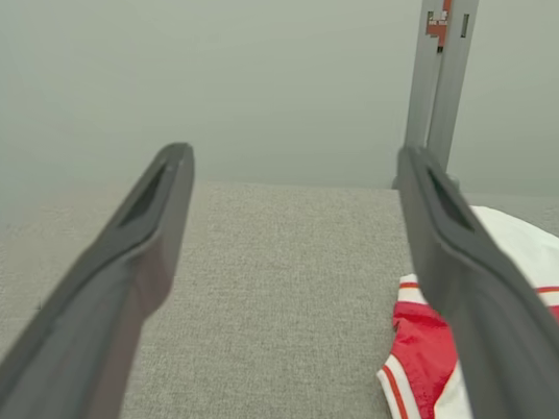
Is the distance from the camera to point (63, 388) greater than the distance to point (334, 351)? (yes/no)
No
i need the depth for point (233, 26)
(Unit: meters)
Along the camera's viewing axis, point (233, 26) is 0.716 m out.
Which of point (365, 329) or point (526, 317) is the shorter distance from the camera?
In the depth comparison of point (365, 329) and point (526, 317), the closer one is point (526, 317).
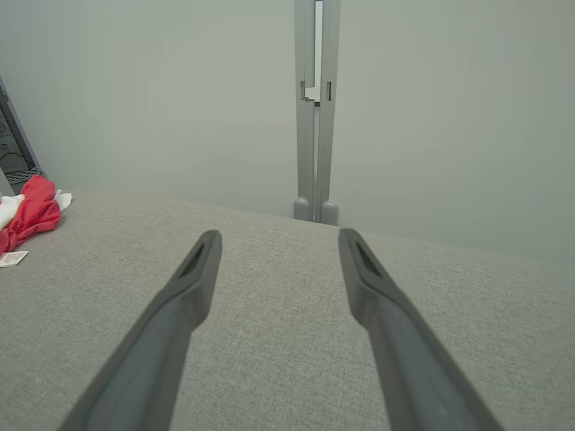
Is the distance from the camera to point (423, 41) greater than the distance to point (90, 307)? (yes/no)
Yes
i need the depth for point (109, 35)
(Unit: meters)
Along the camera's viewing axis, point (109, 35) is 0.660 m out.
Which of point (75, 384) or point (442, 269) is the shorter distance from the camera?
In the depth comparison of point (75, 384) and point (442, 269), the closer one is point (75, 384).
